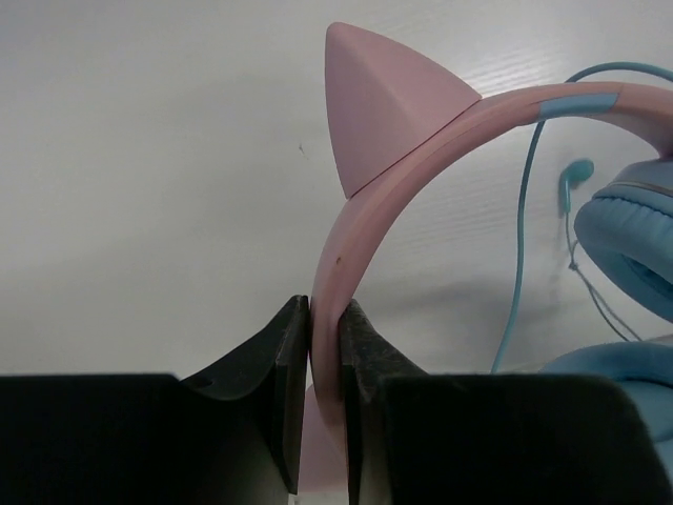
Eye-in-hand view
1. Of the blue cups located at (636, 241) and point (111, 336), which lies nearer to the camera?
The blue cups located at (636, 241).
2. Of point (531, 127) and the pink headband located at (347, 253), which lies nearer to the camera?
The pink headband located at (347, 253).
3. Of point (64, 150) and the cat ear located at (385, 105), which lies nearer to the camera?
The cat ear located at (385, 105).
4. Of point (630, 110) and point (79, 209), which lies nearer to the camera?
Point (630, 110).
